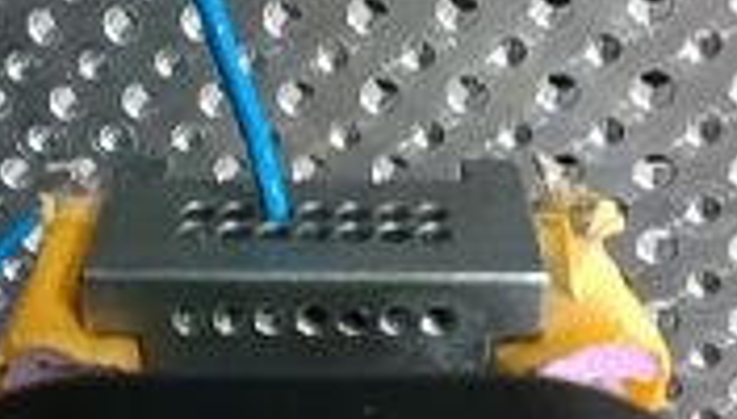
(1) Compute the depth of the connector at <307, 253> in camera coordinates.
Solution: Estimated at 119 mm.
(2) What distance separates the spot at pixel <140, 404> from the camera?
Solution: Approximately 86 mm.
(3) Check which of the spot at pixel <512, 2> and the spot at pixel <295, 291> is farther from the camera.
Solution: The spot at pixel <512, 2> is the farther one.
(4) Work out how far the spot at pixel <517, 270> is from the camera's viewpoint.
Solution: Maybe 117 mm.
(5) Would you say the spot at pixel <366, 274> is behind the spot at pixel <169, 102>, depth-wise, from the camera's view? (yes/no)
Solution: No
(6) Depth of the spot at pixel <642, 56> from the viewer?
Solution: I'd say 265 mm.
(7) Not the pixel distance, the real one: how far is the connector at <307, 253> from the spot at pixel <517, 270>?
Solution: About 20 mm apart.
